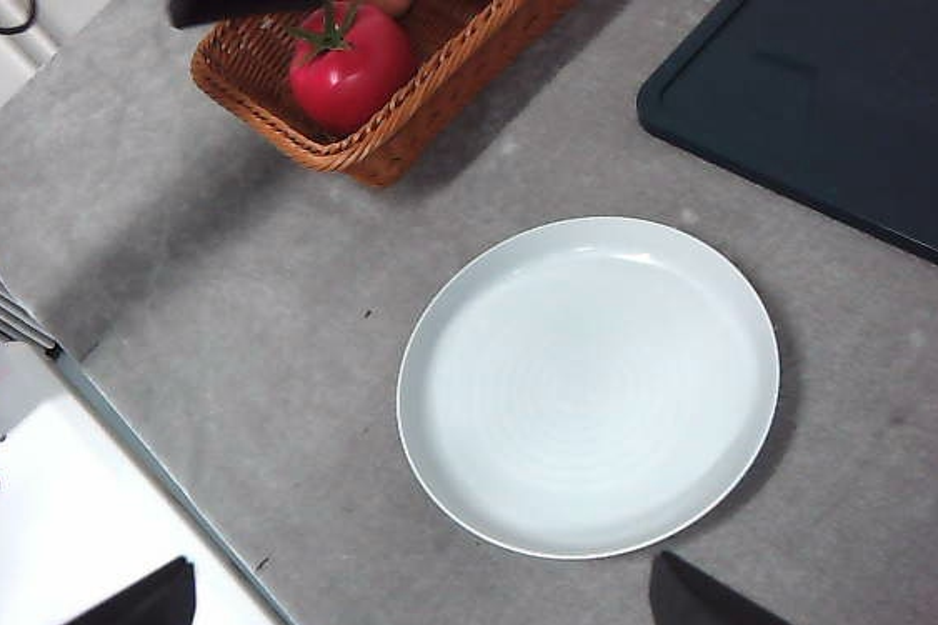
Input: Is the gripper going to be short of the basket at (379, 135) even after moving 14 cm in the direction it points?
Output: yes
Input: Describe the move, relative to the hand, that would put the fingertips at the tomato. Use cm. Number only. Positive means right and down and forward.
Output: [-4.2, -9.2, 38.6]
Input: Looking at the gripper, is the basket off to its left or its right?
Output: left
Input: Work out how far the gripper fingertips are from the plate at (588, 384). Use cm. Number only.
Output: 27.3
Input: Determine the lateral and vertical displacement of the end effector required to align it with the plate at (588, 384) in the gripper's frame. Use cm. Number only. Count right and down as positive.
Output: [8.4, 5.9]
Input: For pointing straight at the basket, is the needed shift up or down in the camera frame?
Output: up
